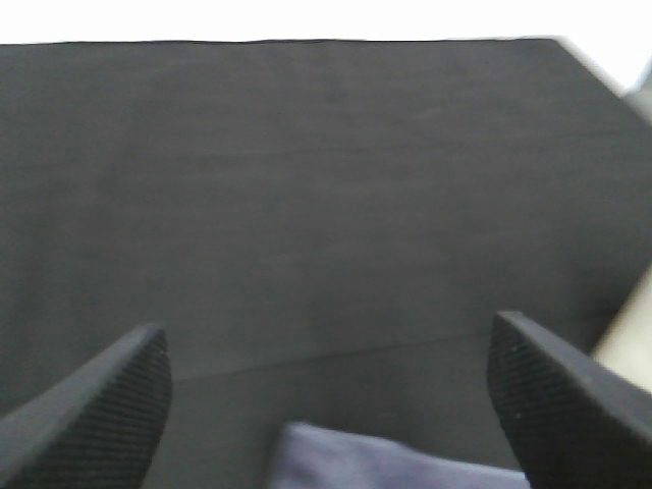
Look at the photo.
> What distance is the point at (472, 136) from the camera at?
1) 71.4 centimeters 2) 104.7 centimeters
1) 71.4 centimeters
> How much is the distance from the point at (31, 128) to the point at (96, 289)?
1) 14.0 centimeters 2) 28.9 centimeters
2) 28.9 centimeters
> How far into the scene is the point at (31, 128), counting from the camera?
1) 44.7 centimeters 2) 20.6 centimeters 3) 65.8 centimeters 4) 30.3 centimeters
3) 65.8 centimeters
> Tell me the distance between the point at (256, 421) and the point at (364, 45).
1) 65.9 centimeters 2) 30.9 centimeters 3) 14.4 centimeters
1) 65.9 centimeters
